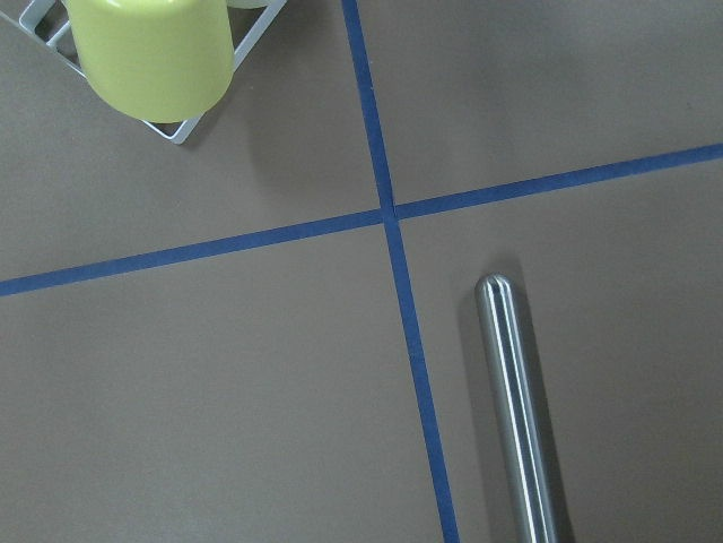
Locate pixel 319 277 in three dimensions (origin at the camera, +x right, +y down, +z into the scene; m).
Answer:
(-0.028, 0.002, 0.344)

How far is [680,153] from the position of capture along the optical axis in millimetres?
340

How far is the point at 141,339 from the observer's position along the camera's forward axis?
1.137ft

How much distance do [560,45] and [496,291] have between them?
167 mm

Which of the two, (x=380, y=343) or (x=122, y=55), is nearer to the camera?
(x=122, y=55)

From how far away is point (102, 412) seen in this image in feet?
1.137

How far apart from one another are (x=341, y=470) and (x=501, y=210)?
198 millimetres

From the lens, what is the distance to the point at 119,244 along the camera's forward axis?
1.142 feet

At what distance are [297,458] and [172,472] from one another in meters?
0.083

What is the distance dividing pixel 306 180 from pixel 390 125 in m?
0.066

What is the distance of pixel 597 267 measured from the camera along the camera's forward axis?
1.115ft

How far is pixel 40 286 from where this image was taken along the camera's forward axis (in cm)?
34.9

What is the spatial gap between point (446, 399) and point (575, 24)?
0.850 feet

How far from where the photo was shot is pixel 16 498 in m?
0.347

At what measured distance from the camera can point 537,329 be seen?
0.341m

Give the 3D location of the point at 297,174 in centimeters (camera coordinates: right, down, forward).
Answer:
(-4.2, -6.6, 34.6)

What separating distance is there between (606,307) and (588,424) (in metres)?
0.077

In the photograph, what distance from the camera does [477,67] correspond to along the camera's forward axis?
1.128 feet

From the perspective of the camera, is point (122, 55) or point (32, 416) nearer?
point (122, 55)

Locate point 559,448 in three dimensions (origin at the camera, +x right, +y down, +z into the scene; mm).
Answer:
(127, 112, 339)
